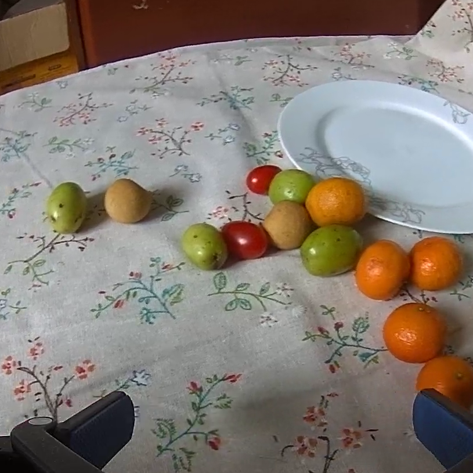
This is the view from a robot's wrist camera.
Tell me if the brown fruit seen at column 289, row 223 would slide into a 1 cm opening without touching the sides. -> no
